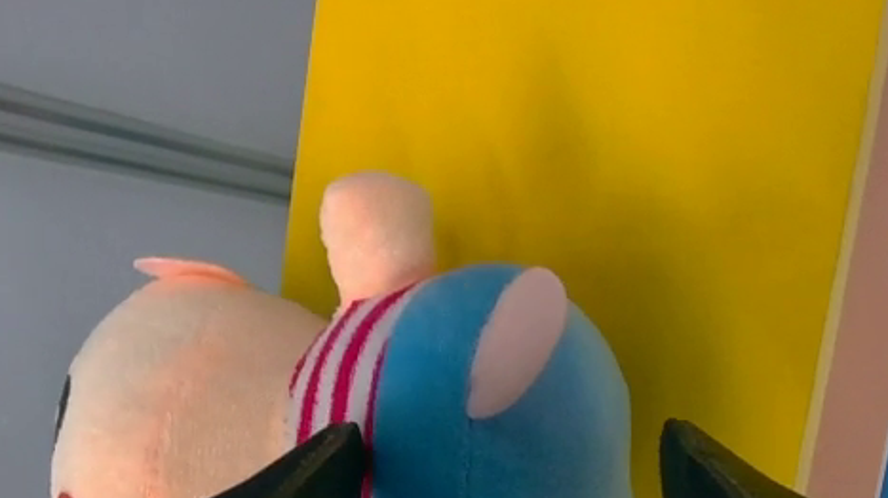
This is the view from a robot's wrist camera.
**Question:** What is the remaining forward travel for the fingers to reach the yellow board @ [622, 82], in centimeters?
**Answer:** 10.3

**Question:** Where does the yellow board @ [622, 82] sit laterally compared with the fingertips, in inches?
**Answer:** 1.2 right

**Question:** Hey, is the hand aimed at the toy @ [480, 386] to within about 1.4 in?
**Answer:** Yes.

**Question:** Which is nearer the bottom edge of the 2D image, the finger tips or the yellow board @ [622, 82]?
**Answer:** The finger tips.

